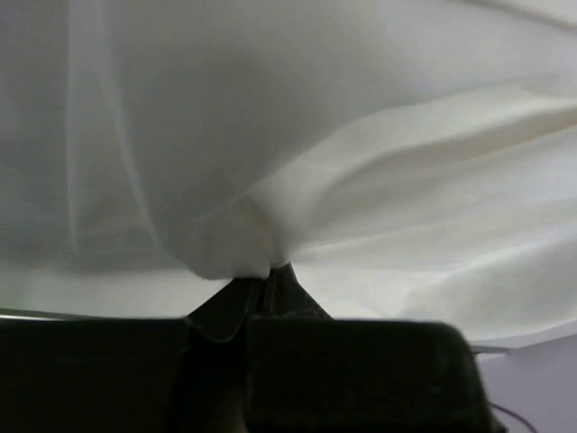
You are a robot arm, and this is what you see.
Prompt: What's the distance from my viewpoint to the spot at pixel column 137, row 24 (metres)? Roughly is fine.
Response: 0.07

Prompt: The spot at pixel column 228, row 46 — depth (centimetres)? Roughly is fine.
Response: 7

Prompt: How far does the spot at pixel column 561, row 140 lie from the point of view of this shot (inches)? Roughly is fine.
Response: 4

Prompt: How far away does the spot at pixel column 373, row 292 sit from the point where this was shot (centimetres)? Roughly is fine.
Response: 20

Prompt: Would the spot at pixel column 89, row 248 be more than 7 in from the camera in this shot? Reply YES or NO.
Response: NO

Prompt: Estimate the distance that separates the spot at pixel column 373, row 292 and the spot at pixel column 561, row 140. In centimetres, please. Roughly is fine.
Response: 12

